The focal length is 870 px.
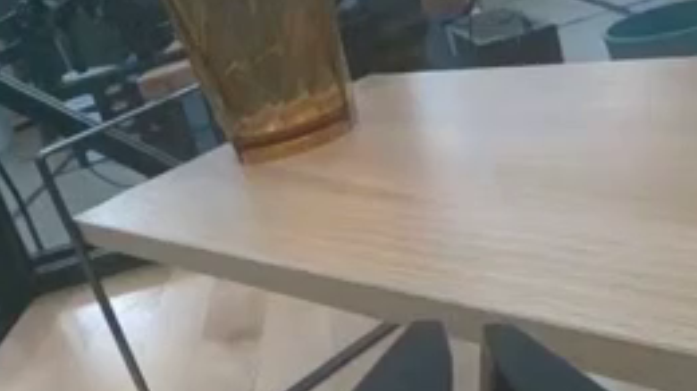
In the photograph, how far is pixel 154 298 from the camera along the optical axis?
24.98 inches

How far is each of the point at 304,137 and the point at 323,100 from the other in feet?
0.07

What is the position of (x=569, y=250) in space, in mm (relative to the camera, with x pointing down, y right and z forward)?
(14, 58, 223)

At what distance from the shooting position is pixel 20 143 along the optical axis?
71.0cm

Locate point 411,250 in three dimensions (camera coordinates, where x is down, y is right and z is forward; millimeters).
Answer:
(16, 19, 251)

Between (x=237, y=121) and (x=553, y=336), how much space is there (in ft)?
0.81

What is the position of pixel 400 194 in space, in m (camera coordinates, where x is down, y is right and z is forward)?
(0.000, 0.019, 0.300)

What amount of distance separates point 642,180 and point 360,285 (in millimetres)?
90

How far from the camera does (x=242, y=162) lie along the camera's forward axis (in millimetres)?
400

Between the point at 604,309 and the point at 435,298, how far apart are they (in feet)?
0.15

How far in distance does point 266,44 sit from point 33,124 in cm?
39.2

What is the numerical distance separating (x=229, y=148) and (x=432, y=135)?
0.412 feet

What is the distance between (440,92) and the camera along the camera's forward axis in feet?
1.38

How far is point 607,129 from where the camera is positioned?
0.30 metres

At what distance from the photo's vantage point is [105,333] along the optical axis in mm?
602

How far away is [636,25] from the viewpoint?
0.57 m

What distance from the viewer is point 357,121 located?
1.345 ft

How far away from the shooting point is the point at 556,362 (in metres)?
0.09
